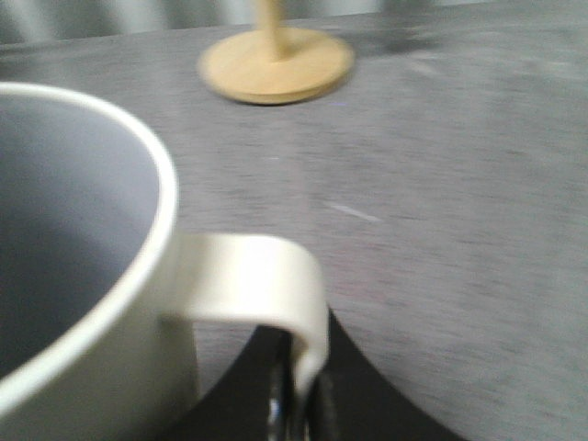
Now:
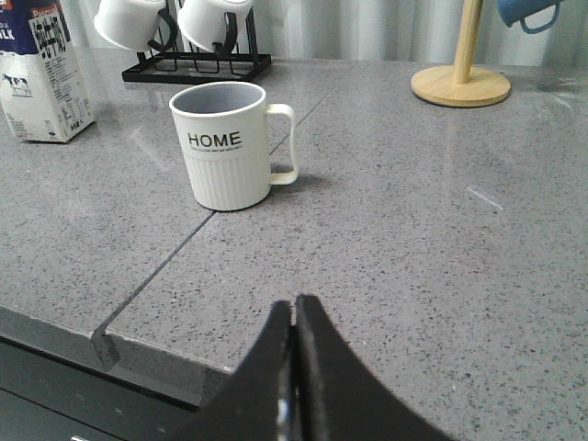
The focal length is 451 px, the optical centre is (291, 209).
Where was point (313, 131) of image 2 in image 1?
hidden
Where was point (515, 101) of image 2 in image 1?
[362, 79]
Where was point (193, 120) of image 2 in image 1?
out of view
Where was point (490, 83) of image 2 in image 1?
[320, 53]
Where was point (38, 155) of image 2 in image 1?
out of view
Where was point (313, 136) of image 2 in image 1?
hidden
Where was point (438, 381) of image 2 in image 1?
out of view
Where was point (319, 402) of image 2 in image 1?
on the gripper
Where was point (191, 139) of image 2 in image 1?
out of view
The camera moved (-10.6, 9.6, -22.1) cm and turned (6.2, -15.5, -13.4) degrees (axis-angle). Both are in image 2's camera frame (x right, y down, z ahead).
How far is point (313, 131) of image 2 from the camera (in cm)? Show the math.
In image 1: hidden, so can't triangulate
Estimated depth: about 55.0 cm
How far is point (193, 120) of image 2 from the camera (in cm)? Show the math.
In image 1: out of view, so can't triangulate
Estimated depth: about 36.0 cm
